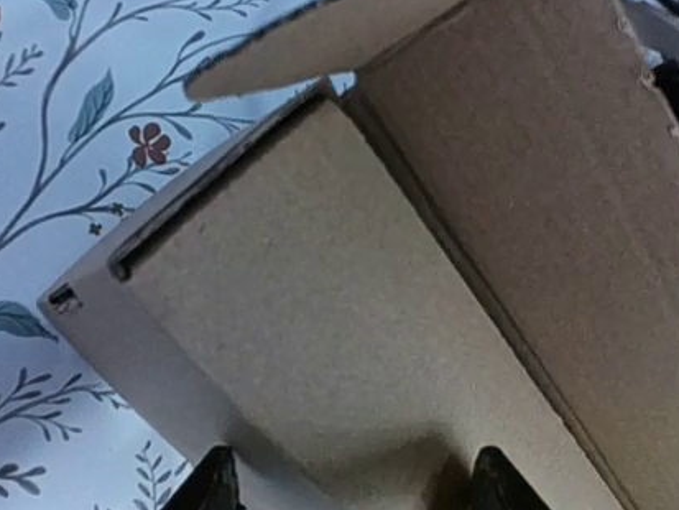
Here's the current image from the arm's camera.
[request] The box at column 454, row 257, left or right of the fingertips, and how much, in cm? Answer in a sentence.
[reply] With respect to the gripper tips, the lateral displacement of the box at column 454, row 257 is 2.0 centimeters right.
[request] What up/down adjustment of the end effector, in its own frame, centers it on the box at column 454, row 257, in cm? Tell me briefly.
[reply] Go 2.7 centimeters up.
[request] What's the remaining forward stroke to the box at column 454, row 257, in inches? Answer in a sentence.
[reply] Counting only the direction the gripper points, the box at column 454, row 257 is ahead of the jaw tips by 1.3 inches.
